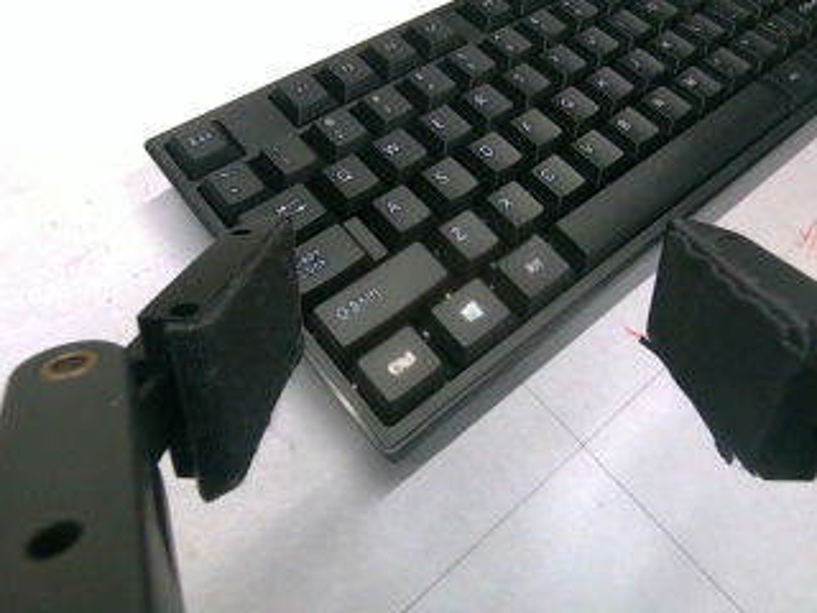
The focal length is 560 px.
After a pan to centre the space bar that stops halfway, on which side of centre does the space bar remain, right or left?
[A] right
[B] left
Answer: [A]
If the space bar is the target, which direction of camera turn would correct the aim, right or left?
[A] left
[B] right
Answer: [B]
